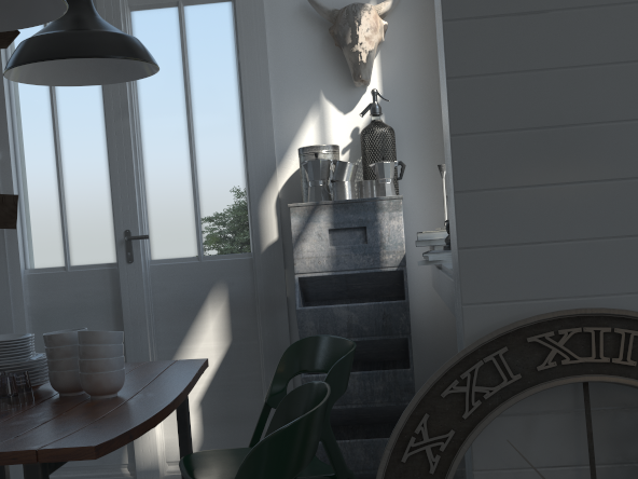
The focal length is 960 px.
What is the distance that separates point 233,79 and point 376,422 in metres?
1.91

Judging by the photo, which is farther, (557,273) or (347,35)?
(347,35)

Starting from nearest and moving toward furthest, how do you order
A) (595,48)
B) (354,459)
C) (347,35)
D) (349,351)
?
(595,48) → (349,351) → (354,459) → (347,35)

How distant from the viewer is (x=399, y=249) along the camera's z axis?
423 cm

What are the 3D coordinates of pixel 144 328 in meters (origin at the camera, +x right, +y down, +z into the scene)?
(-0.91, 0.46, 4.96)

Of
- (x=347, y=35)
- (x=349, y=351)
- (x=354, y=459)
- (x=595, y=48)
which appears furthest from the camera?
(x=347, y=35)

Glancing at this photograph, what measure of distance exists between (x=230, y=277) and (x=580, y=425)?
275 cm

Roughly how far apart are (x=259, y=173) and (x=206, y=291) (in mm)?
681

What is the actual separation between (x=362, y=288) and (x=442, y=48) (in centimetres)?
195

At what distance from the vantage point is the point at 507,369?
2439 mm

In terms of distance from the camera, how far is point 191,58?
5007 mm

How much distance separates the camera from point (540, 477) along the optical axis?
2.51 m

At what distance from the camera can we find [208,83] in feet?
16.4

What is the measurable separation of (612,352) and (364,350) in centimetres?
201

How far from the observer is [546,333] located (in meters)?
2.44

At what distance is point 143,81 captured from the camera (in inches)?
198

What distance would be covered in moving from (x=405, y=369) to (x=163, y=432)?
1.55 metres

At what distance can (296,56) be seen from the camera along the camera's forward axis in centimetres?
490

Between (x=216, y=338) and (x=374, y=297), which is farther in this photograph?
(x=216, y=338)

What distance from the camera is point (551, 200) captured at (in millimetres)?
2502

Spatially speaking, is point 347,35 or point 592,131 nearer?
point 592,131

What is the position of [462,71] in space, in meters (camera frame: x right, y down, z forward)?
(0.37, -0.43, 2.52)

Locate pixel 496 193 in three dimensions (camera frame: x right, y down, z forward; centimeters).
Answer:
(46, -12, 251)
